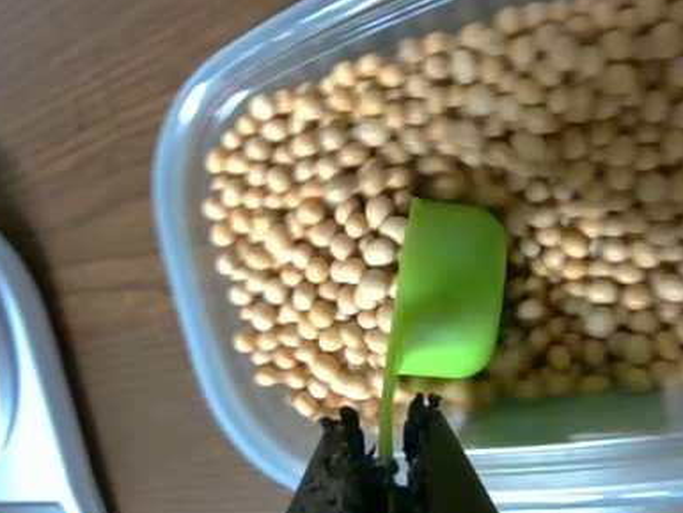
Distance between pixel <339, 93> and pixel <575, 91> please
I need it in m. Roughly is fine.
approximately 0.06 m

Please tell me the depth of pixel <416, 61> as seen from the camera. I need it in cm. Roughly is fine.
approximately 14 cm

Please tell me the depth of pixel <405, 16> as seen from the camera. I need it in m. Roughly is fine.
approximately 0.13 m

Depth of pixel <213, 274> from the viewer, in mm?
approximately 159 mm

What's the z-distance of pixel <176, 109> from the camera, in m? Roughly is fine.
approximately 0.15 m

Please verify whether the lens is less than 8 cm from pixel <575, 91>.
no

